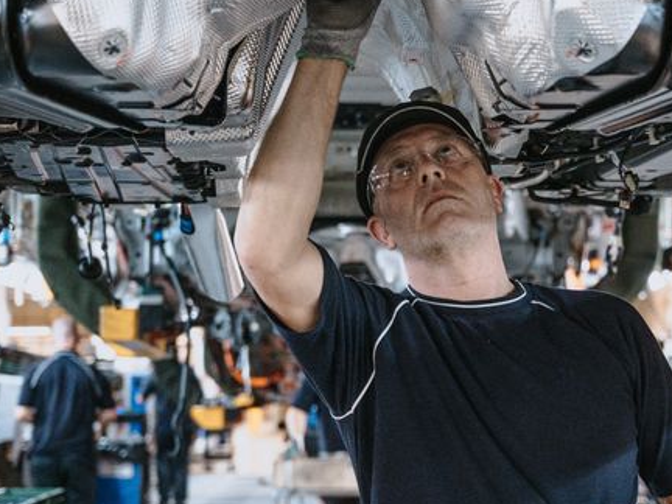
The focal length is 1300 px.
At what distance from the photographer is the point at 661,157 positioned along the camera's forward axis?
302 cm

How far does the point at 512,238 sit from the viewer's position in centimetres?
594

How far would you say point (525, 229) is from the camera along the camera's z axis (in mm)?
5901

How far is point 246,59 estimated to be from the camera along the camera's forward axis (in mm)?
2157

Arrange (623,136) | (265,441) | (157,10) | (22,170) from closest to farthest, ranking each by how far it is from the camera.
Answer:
(157,10)
(623,136)
(22,170)
(265,441)

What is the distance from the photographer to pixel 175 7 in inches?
75.8

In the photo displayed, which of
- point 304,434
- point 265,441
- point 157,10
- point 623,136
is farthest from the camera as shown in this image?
point 265,441

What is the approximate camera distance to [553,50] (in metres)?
1.92

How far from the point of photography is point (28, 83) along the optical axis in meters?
1.98

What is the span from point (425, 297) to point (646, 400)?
1.39 feet

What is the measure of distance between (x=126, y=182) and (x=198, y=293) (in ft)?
11.3

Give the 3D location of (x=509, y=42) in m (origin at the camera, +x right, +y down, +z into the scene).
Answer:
(0.26, -0.32, 1.96)

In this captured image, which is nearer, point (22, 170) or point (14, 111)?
point (14, 111)

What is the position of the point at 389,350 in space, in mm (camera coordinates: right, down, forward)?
(90, 166, 2173)

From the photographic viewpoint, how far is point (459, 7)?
6.49 ft

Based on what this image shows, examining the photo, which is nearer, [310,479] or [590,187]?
[590,187]

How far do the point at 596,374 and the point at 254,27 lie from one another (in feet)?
2.60

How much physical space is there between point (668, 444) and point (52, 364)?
700 centimetres

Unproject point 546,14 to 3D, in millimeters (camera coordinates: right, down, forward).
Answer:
(309, -348, 1891)

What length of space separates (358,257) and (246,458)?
17.8 metres

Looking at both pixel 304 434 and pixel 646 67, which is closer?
pixel 646 67

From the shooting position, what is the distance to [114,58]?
6.33 ft

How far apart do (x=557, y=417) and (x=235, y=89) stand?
2.50 ft
